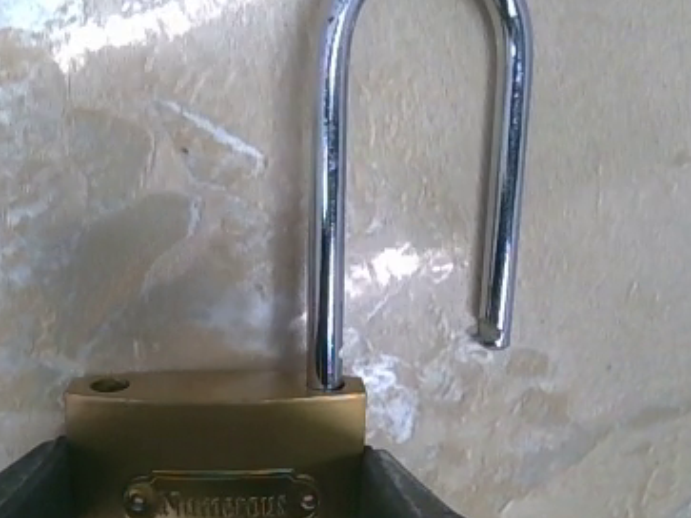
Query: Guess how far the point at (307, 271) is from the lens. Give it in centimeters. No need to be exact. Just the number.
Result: 15
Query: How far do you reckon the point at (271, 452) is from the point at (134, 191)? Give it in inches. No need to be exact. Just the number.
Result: 2
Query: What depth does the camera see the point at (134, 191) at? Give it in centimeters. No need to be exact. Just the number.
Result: 14
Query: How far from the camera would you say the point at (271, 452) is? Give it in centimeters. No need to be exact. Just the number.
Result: 14
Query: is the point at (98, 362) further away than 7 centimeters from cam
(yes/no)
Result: yes
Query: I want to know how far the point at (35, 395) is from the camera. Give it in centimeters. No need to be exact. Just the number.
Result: 14
